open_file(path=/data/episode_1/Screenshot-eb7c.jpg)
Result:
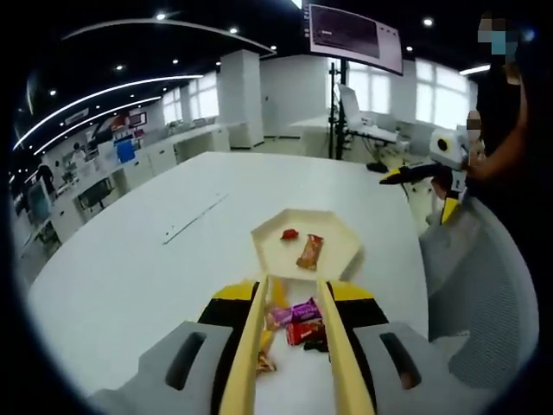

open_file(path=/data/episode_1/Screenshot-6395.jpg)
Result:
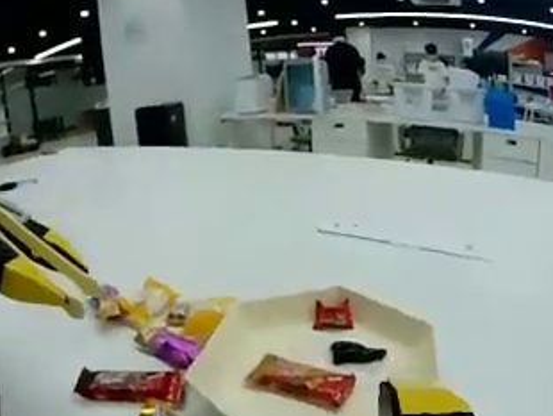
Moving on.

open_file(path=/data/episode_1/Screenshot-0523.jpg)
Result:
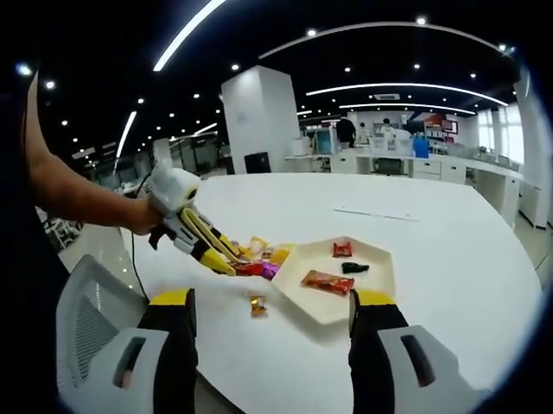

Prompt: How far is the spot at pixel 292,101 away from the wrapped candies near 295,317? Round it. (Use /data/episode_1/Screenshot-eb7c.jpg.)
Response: 4.8 meters.

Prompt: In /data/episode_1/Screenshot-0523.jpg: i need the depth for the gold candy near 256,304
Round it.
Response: 0.3 meters.

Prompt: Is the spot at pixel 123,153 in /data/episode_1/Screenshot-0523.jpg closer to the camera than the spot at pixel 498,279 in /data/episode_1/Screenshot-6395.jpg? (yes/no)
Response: No.

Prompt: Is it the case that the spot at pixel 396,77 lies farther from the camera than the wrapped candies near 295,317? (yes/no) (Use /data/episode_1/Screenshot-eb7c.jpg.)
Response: Yes.

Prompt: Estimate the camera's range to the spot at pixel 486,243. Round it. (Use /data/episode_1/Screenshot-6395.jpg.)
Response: 0.6 meters.

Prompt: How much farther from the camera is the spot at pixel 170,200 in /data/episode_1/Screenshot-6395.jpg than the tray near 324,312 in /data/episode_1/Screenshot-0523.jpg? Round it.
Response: 0.6 meters.

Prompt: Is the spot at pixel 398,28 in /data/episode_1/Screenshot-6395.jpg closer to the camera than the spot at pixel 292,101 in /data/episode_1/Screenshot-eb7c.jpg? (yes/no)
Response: No.

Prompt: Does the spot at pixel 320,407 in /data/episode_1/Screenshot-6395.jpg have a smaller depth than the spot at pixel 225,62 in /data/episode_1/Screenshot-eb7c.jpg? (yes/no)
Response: Yes.

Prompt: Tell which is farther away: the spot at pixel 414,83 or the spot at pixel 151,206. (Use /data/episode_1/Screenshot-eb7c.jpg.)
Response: The spot at pixel 414,83.

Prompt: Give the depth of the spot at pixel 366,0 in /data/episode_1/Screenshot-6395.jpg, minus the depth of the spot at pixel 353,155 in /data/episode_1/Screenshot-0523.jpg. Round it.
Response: 3.4 meters.

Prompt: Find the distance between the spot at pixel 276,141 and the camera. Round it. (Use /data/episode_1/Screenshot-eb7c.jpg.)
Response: 4.6 meters.

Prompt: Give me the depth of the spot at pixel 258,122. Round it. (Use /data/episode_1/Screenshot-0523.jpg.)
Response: 2.8 meters.

